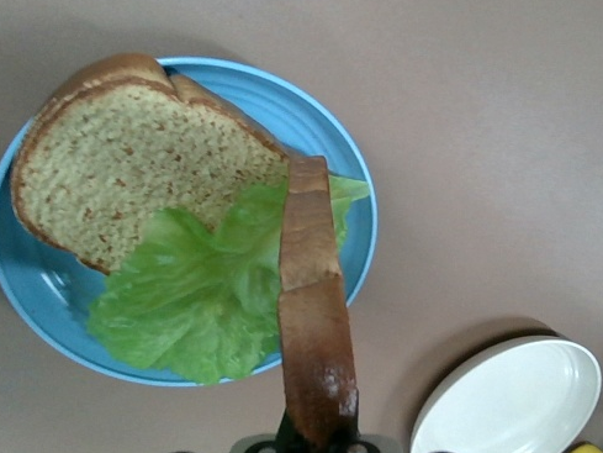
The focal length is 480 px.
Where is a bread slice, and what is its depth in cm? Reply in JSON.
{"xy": [128, 142], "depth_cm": 20.9}
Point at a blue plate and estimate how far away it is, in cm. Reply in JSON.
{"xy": [51, 290], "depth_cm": 25.8}
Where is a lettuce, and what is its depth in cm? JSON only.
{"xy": [189, 307], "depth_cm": 26.6}
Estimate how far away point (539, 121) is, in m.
0.324
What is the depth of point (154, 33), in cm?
23.1
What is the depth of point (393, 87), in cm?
28.1
